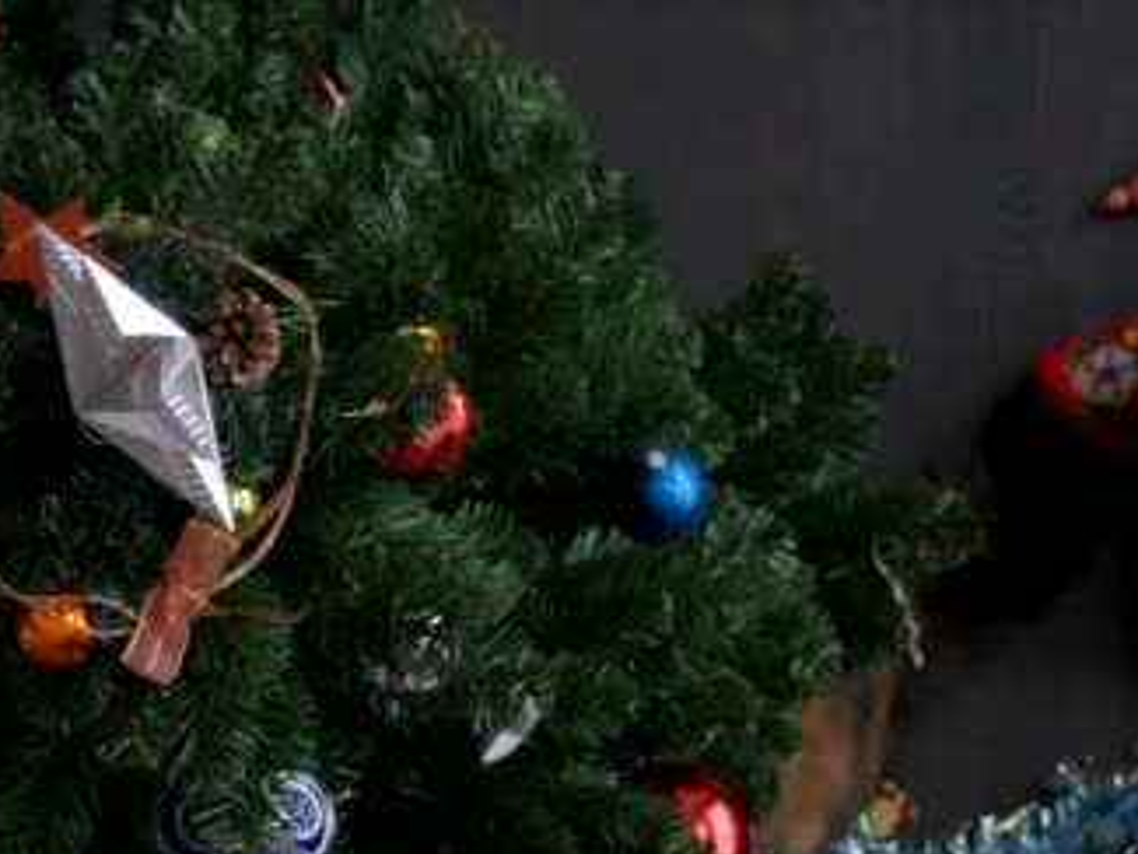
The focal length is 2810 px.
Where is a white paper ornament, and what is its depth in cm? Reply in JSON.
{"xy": [134, 379], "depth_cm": 100.4}
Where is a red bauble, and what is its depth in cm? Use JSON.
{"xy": [712, 834], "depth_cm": 134.6}
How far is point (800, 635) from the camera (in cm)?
138.5
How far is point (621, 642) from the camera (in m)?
1.25
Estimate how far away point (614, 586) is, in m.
1.25
